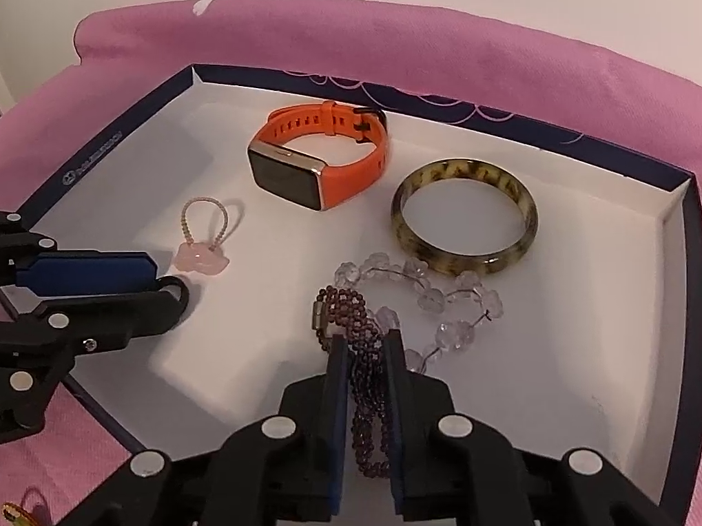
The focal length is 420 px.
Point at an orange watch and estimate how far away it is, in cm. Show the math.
Location: (300, 178)
Edge pixels: (251, 165), (388, 147)
Span in the image = sqrt((388 - 251)**2 + (165 - 147)**2) = 138 px
Real span ~ 6.4 cm
Distance = focal length * real span / span in the image = 420 * 6.4 / 138 = 19.5 cm
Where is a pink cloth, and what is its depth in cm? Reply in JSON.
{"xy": [553, 72], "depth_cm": 21.4}
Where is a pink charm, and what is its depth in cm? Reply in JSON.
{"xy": [193, 255], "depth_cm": 17.4}
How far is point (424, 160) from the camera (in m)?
0.199
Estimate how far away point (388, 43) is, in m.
0.257
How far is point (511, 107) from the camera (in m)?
0.238
